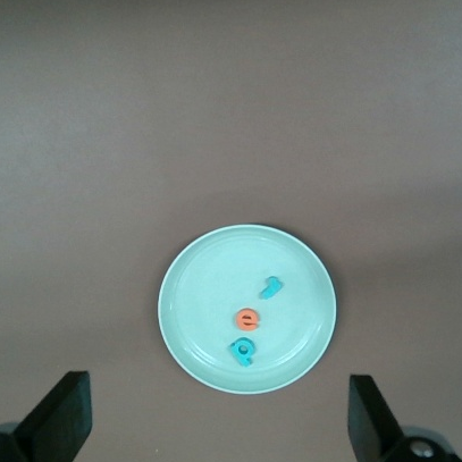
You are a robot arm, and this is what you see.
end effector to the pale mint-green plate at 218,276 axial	0.337 m
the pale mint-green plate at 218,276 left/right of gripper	left
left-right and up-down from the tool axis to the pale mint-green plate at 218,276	0.025 m to the left, then 0.039 m down
